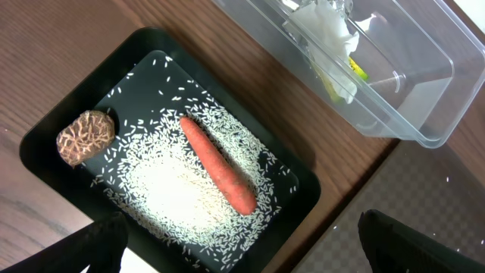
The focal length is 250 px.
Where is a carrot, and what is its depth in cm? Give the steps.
Pixel: (231, 185)
Edge pixels: (181, 117), (251, 211)
Size in pixels = sqrt((251 - 181)^2 + (211 - 117)^2) = 117 px
Real size: about 13.5 cm
Distance = focal length * real size / size in pixels = 250 * 13.5 / 117 = 28.8 cm
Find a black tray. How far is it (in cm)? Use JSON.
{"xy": [68, 180], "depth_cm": 26.5}
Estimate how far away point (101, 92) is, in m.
0.27
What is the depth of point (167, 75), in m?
0.29
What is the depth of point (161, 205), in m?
0.29
